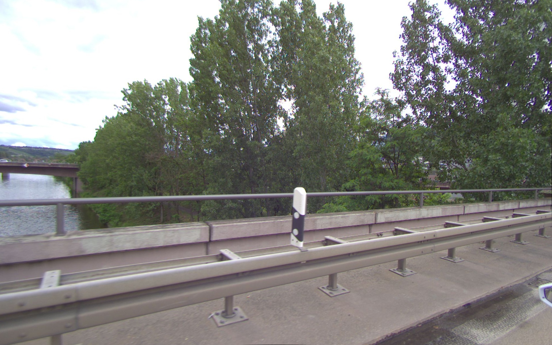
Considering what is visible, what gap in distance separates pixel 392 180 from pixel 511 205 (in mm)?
5436

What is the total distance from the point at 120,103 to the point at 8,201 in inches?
1988

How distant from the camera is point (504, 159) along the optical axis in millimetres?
10191

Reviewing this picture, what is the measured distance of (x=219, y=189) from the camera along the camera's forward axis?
2257 centimetres

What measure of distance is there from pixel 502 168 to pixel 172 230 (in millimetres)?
43635

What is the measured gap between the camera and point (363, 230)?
16.7 feet

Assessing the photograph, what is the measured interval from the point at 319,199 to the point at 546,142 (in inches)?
440

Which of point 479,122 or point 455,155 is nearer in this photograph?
point 479,122

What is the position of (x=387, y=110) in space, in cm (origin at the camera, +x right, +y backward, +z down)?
(554, -1431, -313)

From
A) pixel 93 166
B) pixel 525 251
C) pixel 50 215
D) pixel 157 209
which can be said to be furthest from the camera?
pixel 93 166

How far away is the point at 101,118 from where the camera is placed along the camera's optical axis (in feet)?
226

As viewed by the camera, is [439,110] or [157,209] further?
[157,209]

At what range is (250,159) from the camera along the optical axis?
965 inches

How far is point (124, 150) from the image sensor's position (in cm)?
4612

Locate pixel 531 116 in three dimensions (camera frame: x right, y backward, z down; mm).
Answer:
(9884, -11055, -2182)

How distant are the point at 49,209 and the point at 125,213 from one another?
201ft

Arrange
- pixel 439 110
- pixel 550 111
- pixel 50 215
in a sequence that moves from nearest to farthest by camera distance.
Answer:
1. pixel 50 215
2. pixel 550 111
3. pixel 439 110

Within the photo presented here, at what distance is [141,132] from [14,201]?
45.4 metres

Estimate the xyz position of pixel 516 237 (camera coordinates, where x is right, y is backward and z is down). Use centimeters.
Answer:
(520, -617, 131)

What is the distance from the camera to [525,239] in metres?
6.24

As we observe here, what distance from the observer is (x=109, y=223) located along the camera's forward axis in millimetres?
57052

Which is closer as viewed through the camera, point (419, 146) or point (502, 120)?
point (502, 120)

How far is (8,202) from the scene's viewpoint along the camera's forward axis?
8.44 ft
